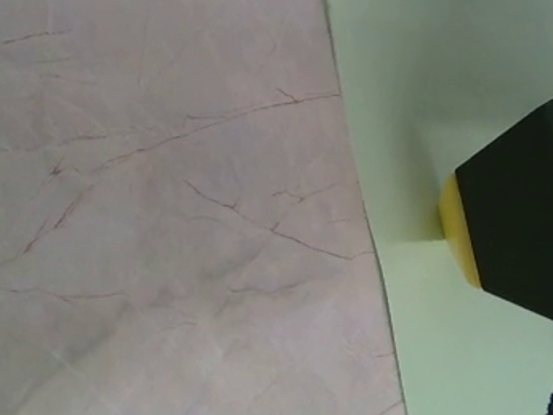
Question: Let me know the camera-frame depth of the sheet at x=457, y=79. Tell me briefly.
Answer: Roughly 237 millimeters.

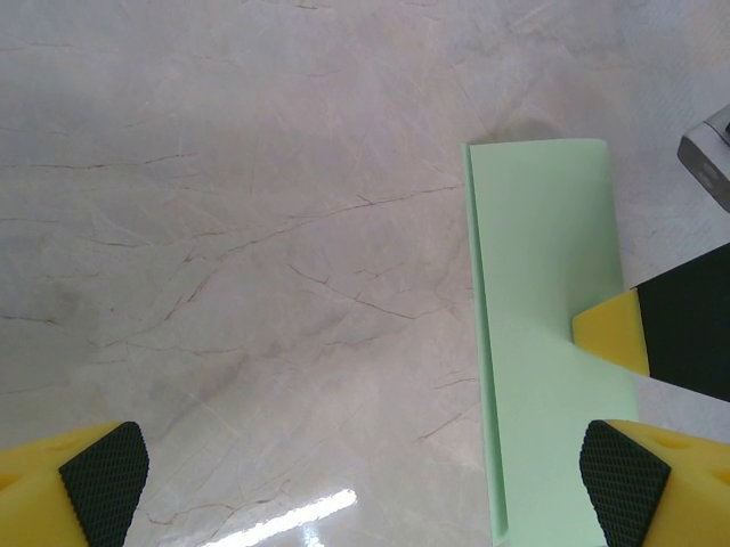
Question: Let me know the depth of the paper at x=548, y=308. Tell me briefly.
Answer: Roughly 239 millimeters.

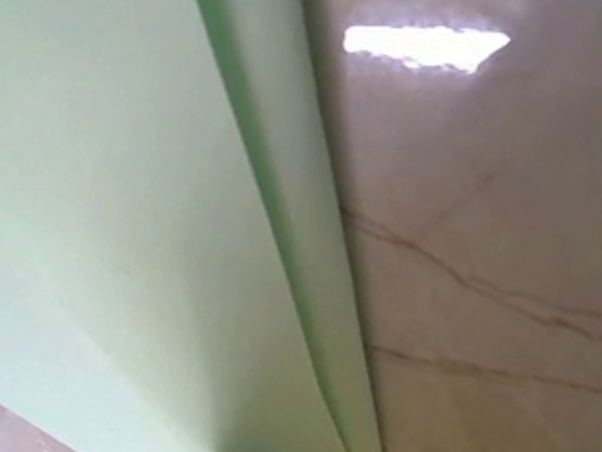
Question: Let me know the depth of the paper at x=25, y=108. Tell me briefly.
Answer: Roughly 78 millimeters.

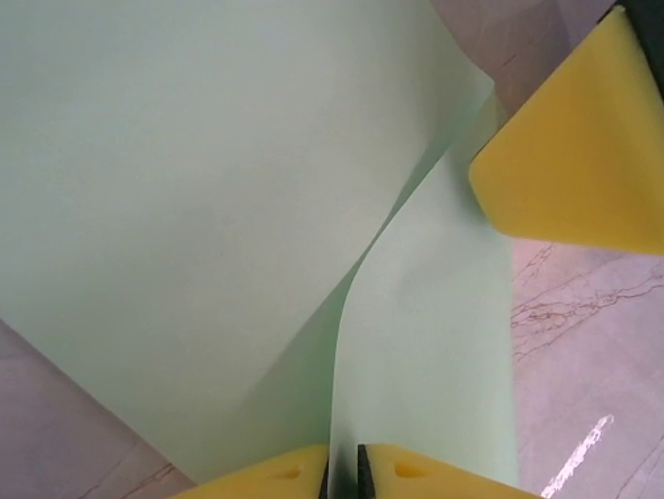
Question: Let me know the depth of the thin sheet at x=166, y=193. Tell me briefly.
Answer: Roughly 84 millimeters.

